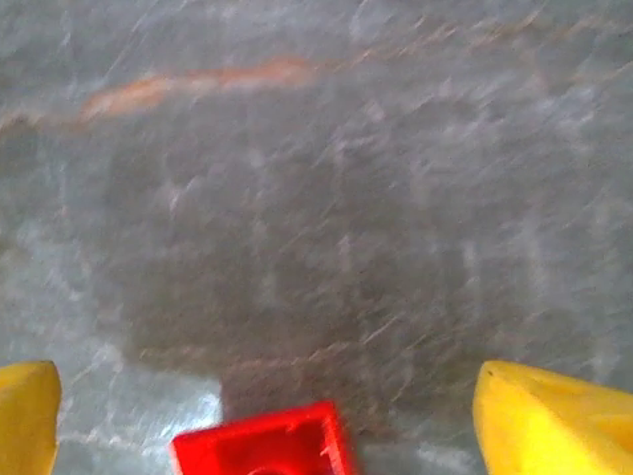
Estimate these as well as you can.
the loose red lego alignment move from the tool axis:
Right by 0.0 cm, down by 2.0 cm.
